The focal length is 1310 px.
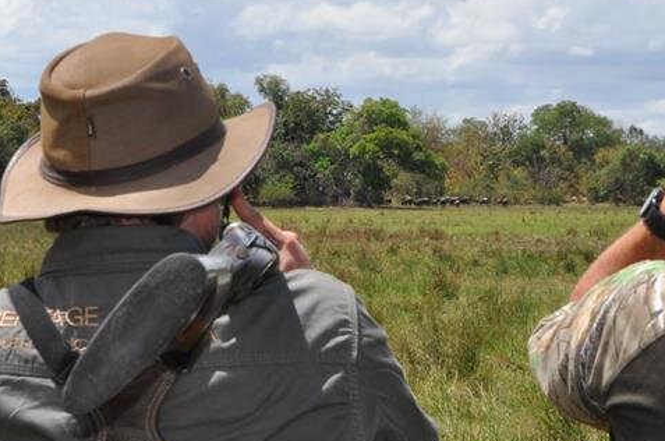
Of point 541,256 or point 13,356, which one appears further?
point 541,256

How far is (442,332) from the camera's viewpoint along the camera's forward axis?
9095 millimetres

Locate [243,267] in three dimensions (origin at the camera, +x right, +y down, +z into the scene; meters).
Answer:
(-0.14, 0.08, 2.15)

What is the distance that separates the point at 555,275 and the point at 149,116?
15116 mm

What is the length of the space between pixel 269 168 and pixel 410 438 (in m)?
77.0

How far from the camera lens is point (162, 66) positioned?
2.44 m

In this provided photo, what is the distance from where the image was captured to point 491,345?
8927 mm

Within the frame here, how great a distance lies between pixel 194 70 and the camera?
99.4 inches

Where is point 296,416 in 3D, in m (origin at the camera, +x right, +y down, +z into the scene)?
(-0.06, 0.32, 2.17)

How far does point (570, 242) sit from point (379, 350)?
2216 centimetres

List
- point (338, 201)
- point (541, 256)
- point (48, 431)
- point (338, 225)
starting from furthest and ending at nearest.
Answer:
1. point (338, 201)
2. point (338, 225)
3. point (541, 256)
4. point (48, 431)

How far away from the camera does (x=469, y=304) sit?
11161 millimetres

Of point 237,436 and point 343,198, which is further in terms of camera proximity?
point 343,198

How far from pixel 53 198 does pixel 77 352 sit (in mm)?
339

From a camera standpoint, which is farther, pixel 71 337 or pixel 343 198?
pixel 343 198

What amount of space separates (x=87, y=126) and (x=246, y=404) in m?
0.61

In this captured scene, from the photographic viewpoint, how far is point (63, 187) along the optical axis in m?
2.44

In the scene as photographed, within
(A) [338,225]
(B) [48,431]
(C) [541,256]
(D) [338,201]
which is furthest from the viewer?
(D) [338,201]

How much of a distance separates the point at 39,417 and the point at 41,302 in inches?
8.6

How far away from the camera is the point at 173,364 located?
2156 millimetres

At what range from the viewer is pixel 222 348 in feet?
7.15

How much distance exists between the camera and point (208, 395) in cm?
215

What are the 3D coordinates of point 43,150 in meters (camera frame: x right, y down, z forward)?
(-0.53, -0.13, 2.48)
